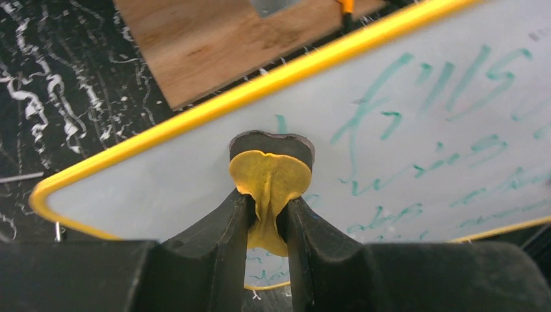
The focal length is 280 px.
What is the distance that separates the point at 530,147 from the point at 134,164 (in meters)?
0.213

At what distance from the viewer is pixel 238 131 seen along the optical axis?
0.121 metres

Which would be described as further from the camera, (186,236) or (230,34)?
(230,34)

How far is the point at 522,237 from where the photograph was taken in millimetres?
372

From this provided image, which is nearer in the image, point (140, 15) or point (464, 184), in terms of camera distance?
point (464, 184)

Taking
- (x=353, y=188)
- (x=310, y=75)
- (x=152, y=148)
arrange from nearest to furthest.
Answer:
1. (x=310, y=75)
2. (x=152, y=148)
3. (x=353, y=188)

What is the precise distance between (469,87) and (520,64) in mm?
18

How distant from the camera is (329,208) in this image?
0.617 ft

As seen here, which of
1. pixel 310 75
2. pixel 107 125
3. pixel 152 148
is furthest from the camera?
pixel 107 125

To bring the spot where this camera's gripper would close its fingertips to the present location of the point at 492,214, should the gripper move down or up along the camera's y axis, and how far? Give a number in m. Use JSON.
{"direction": "down", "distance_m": 0.029}

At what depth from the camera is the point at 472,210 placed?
22.2cm

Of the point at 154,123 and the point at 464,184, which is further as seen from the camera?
the point at 154,123

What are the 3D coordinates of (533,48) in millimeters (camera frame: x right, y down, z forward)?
(98, -41, 103)

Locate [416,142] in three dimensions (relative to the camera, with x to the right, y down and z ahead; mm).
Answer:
(75, -9, 142)

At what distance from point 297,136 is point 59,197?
122 millimetres

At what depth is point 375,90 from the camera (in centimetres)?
11.1

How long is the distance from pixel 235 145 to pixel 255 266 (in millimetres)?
180

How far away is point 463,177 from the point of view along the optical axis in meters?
0.177

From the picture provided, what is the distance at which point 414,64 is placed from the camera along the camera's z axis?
104 millimetres

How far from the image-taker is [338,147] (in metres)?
0.138

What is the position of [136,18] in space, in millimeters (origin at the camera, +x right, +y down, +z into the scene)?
(-192, -202, 400)

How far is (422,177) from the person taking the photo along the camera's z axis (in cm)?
17.1

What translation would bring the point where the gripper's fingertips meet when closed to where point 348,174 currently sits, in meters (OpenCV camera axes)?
(0.046, -0.009, 0.009)

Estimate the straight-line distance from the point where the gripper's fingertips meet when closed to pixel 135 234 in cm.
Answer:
9.3

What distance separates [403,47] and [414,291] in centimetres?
9.1

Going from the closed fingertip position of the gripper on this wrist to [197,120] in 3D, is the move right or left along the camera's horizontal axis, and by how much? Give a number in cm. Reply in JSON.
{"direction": "left", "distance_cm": 2.7}

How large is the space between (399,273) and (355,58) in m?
0.084
